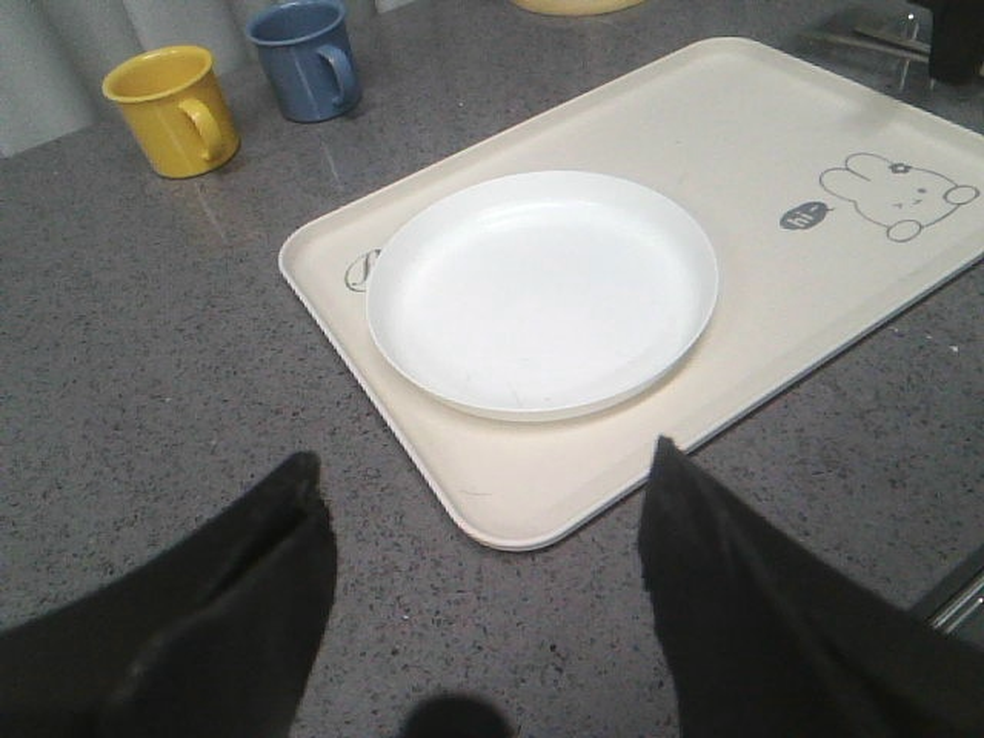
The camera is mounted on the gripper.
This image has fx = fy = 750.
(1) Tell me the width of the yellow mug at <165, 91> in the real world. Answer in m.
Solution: about 0.064 m
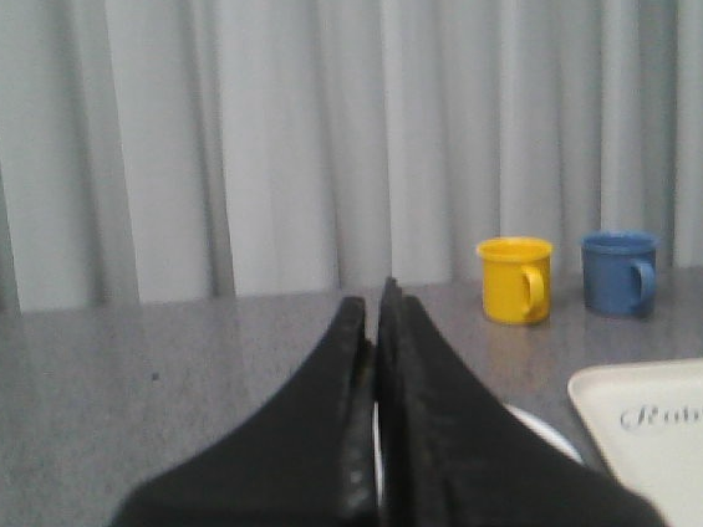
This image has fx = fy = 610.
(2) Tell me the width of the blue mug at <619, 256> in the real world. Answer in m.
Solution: about 0.069 m
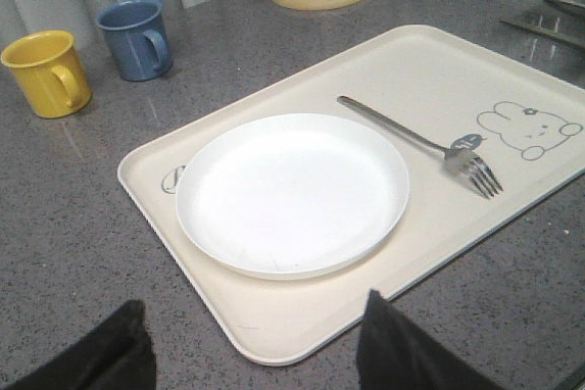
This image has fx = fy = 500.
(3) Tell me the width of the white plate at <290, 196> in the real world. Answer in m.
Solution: about 0.179 m
